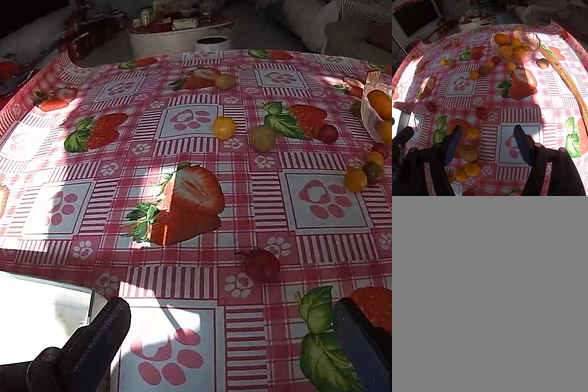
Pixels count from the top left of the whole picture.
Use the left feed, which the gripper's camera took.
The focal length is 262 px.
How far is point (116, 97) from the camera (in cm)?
32.9
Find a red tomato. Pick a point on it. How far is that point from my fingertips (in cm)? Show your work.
Where the fingertips would meet: at (230, 294), depth ≈ 13.1 cm
Red tomato: at (263, 265), depth ≈ 16.3 cm
Forward = object depth − fingertip depth = 16.3 − 13.1 = 3.2 cm
Right of the fingertips ≈ 2.0 cm
Down from the fingertips ≈ -1.0 cm
Straight-line distance = √(forward² + right² + down²) = √(3.2² + 2.0² + (-1.0)²) = 3.9 cm
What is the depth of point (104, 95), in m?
0.338
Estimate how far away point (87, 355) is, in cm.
6.7
